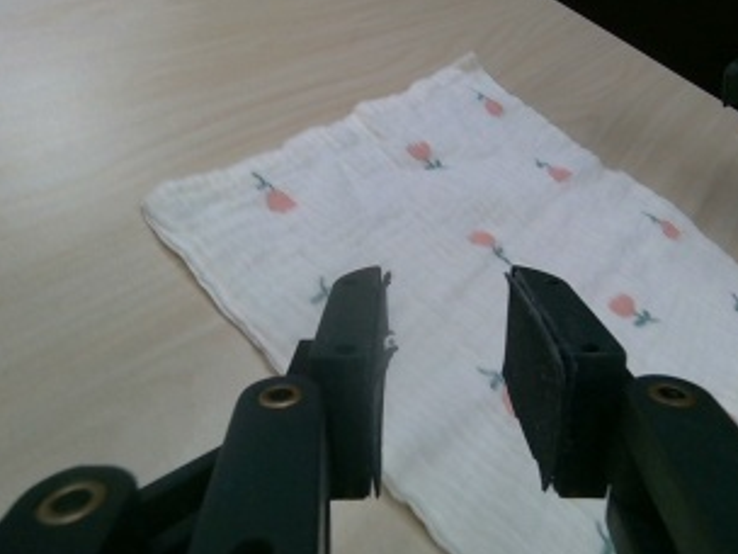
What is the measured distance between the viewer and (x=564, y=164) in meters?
0.358

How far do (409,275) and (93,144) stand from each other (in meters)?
0.167

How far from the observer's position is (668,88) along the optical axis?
19.31 inches

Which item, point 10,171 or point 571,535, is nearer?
point 571,535

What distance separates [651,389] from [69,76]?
1.053ft

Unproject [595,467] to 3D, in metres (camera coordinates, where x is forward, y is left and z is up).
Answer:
(0.077, -0.034, -0.029)

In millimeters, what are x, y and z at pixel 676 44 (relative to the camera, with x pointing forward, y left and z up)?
(850, -514, 388)

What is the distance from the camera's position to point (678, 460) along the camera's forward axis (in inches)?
2.23

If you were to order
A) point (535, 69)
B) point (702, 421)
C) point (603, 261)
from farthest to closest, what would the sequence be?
point (535, 69) → point (603, 261) → point (702, 421)

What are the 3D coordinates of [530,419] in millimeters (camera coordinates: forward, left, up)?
(89, -28, -25)

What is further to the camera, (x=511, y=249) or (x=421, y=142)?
(x=421, y=142)

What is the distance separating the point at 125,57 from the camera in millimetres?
313

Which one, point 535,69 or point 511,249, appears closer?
point 511,249

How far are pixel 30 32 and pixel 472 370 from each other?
1.001ft

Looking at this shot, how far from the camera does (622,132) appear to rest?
1.344 ft

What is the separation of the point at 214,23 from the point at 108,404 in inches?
10.89

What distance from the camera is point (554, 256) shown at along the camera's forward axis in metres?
0.293

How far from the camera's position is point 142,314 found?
211 millimetres

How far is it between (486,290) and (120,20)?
280 mm

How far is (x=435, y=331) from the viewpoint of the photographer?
23.9 centimetres

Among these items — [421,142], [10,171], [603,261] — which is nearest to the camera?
[10,171]

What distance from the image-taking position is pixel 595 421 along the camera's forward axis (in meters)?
0.075

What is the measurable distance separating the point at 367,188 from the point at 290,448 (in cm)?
24.0
